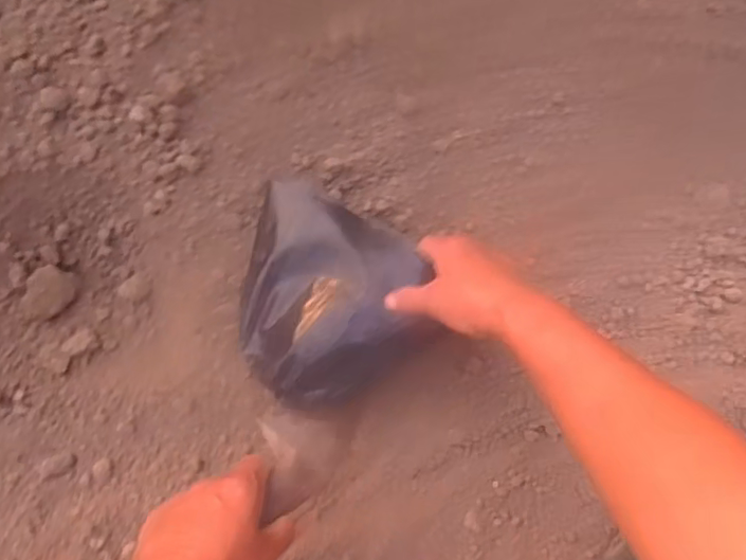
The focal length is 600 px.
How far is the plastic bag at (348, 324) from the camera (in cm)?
52.3
